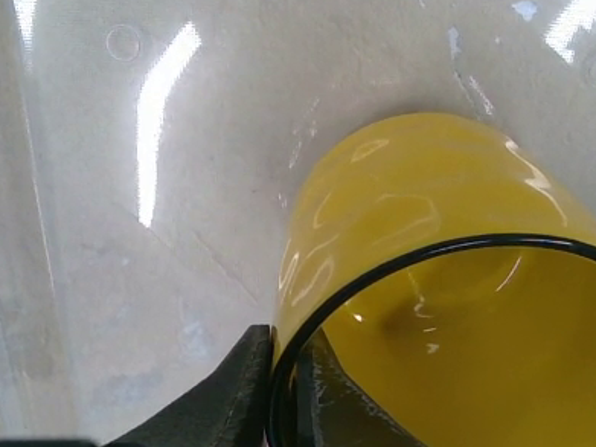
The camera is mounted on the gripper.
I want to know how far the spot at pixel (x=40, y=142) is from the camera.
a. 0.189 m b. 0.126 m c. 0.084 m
a.
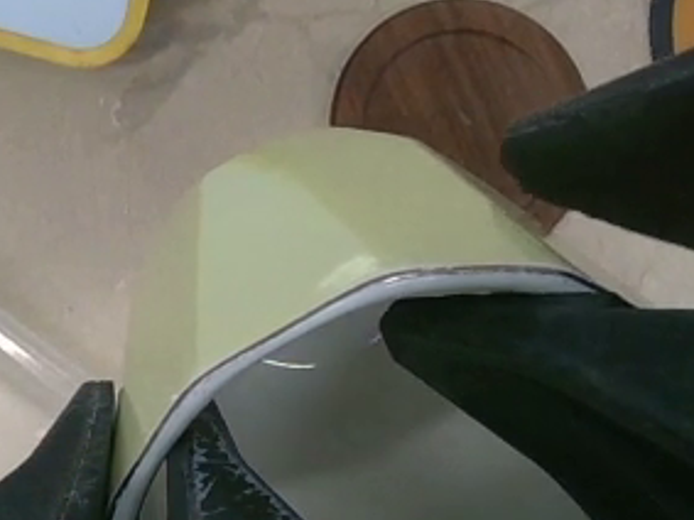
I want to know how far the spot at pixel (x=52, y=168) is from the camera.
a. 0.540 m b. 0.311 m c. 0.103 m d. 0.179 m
b.
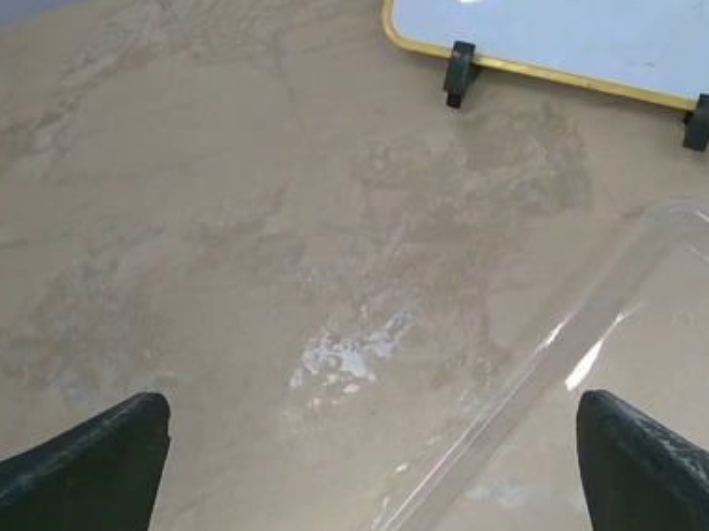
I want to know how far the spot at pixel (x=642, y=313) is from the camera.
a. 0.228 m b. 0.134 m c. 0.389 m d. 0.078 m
c.
